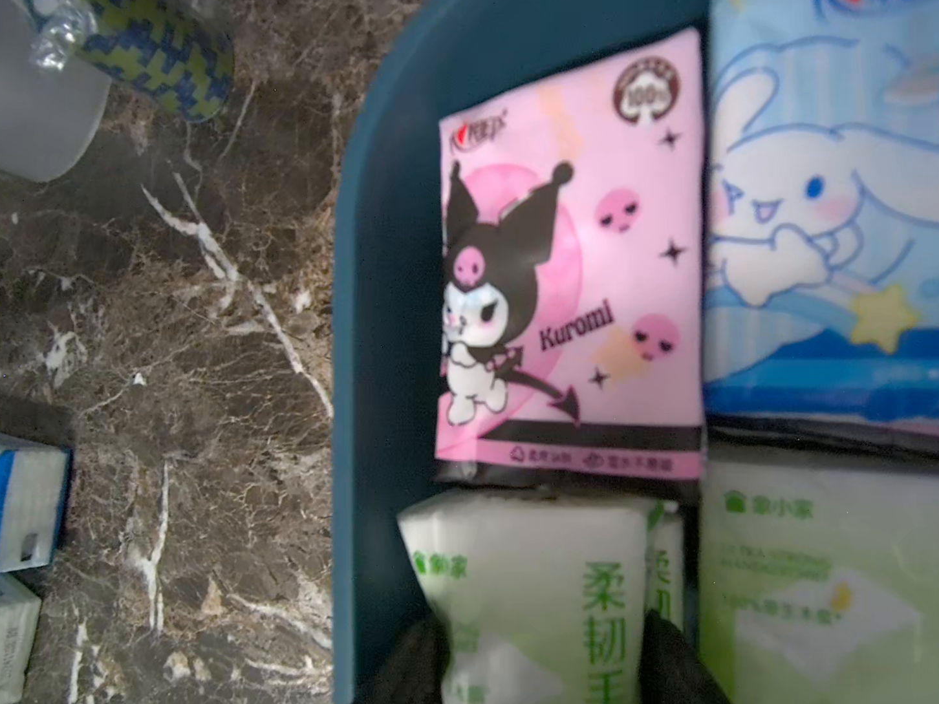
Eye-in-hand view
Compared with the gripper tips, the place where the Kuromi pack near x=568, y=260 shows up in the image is higher.
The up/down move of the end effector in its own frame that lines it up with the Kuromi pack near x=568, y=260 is 72mm up.
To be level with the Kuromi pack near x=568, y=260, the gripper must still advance 20mm.
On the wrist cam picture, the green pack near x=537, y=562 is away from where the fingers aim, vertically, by 30mm up.
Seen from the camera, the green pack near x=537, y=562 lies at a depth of 74mm.
